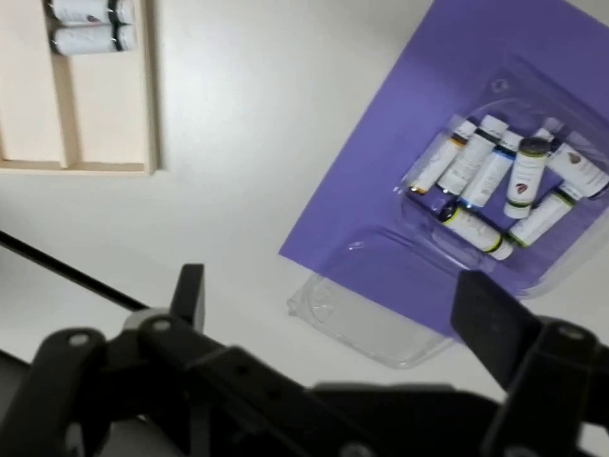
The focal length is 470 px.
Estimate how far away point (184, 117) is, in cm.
47.4
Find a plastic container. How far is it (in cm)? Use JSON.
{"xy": [519, 97], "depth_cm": 42.9}
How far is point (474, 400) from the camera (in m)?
0.09
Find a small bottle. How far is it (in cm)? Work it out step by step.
Pixel: (458, 219)
Endpoints: (444, 208), (509, 255)
Size in the image = √((509 - 444)² + (255 - 208)²) = 80 px
True size ≈ 8.4 cm
Distance from the camera = focal length · true size / size in the image = 470 · 8.4 / 80 = 49.4 cm
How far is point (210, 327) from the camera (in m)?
0.58
